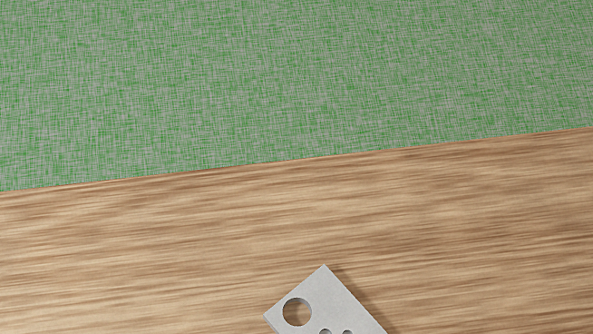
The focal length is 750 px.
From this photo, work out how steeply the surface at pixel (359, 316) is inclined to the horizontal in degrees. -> roughly 0 deg
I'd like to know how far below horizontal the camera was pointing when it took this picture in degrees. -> roughly 65 deg
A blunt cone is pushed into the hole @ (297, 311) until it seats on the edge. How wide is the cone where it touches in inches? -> roughly 1.3 in
